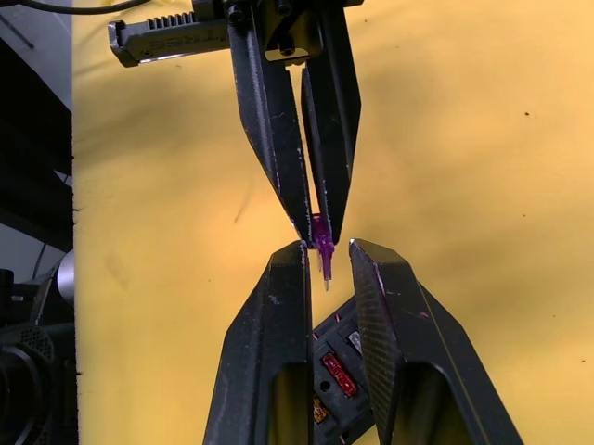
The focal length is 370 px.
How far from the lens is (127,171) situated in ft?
0.832

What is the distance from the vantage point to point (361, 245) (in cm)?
9.4

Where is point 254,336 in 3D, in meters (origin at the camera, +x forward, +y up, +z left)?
(0.066, -0.021, 0.008)

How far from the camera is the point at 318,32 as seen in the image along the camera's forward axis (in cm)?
11.0

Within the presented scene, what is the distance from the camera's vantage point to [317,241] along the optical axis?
10.9cm

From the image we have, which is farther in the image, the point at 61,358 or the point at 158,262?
the point at 61,358

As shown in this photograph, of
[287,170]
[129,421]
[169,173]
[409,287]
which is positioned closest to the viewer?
[409,287]

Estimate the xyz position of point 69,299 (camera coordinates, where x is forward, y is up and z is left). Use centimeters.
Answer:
(36.4, -8.1, 23.1)

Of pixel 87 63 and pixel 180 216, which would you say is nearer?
pixel 180 216

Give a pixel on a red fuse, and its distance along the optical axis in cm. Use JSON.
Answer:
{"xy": [339, 374], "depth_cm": 15.5}

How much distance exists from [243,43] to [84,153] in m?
0.211

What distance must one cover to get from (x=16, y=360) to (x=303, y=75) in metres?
0.305

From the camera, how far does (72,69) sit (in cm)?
30.3

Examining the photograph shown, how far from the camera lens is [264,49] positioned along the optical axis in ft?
0.358

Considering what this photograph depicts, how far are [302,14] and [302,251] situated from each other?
0.240 ft

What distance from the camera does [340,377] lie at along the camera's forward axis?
15.4 centimetres

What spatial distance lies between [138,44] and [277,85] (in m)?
0.068

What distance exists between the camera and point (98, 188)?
254 mm
